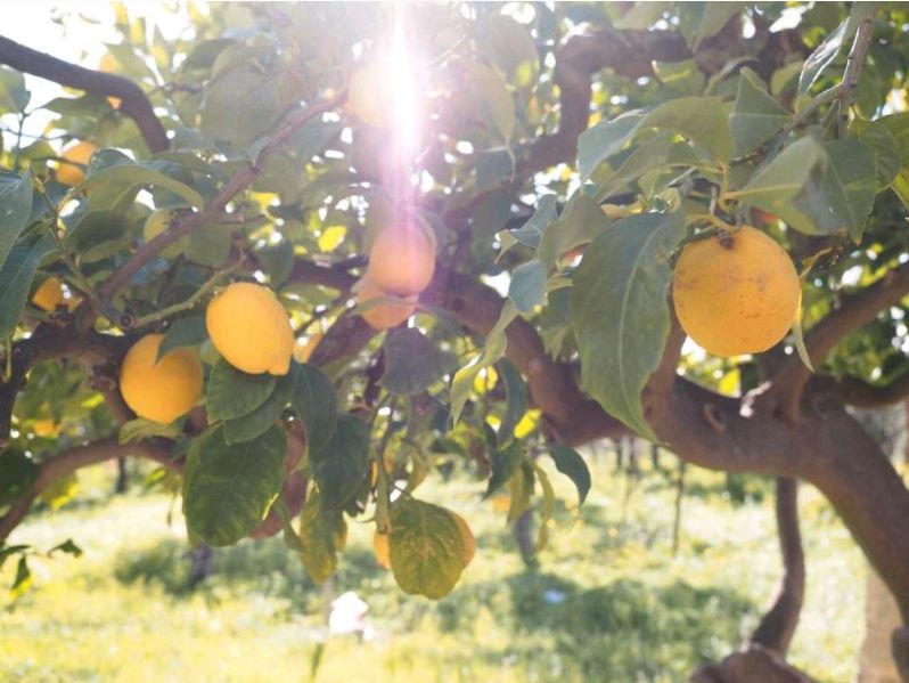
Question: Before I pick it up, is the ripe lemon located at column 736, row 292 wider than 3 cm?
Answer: Yes.

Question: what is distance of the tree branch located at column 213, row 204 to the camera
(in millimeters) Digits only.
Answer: 998

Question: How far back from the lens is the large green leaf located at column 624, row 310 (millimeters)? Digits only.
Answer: 687

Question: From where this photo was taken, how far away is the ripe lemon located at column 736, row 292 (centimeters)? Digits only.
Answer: 74.8

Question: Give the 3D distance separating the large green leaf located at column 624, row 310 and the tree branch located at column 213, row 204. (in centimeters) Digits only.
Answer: 41.2

